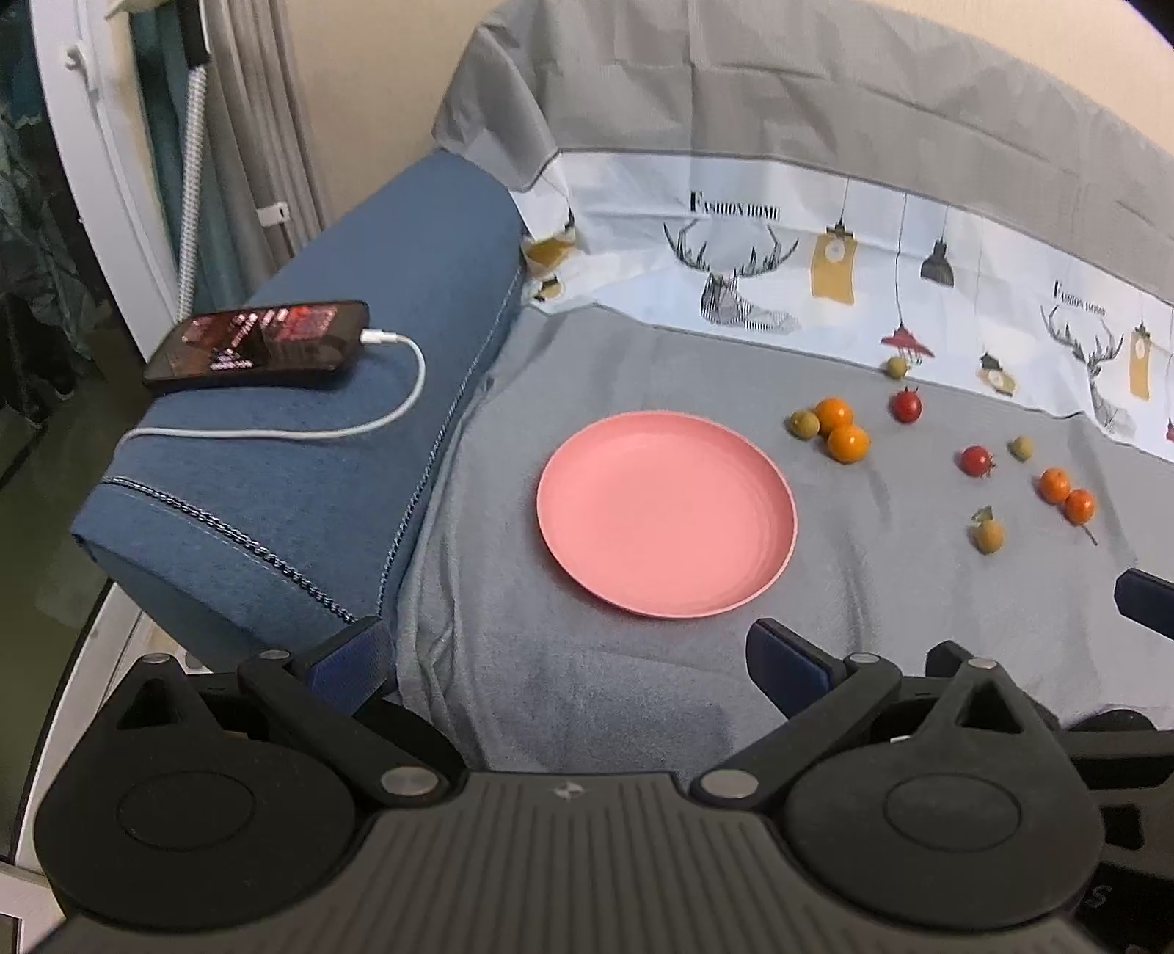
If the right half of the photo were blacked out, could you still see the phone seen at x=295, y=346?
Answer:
Yes
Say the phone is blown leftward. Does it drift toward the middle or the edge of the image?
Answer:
The edge
